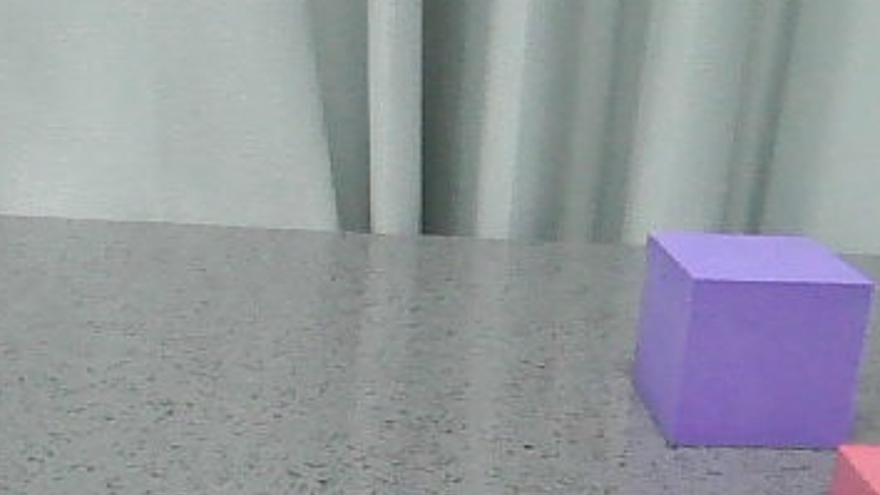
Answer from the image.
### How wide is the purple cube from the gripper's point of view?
around 0.078m

